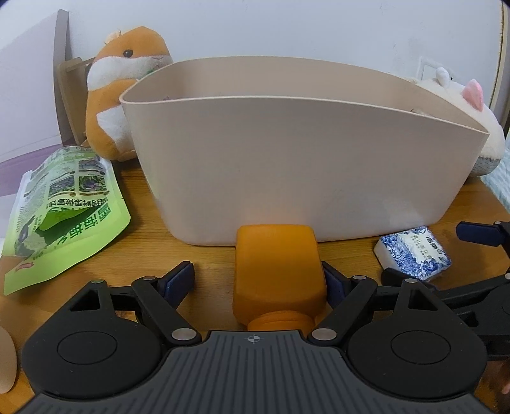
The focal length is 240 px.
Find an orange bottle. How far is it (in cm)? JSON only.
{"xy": [279, 274], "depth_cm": 12.1}
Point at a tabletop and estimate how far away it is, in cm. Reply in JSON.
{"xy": [153, 229], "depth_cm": 19.9}
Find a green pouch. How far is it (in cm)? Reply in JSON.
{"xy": [63, 216], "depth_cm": 17.9}
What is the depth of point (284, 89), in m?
0.276
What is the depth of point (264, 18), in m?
0.341
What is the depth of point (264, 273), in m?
0.122
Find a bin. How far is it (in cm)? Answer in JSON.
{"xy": [287, 153], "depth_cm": 11.7}
